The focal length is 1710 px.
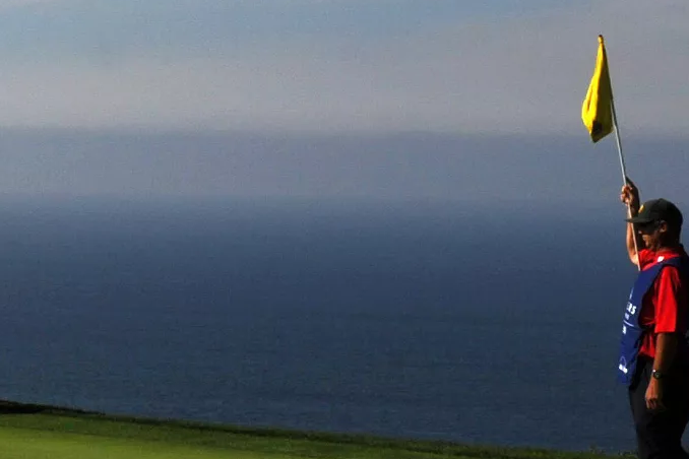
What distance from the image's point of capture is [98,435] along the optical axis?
533 inches

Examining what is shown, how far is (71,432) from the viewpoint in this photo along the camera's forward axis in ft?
44.7

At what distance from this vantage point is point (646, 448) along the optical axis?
31.5ft

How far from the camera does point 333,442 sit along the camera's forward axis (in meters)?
13.8

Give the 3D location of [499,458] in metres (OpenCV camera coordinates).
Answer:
(1.22, 1.81, 13.42)

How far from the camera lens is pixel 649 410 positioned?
958 cm

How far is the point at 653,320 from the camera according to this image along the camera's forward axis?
9.63 m

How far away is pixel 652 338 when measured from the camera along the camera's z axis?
965 cm

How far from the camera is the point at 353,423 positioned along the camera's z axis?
77.3m

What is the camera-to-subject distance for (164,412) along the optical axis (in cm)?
7844

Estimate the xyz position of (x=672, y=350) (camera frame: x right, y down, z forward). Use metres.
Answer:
(1.80, 0.67, 9.44)
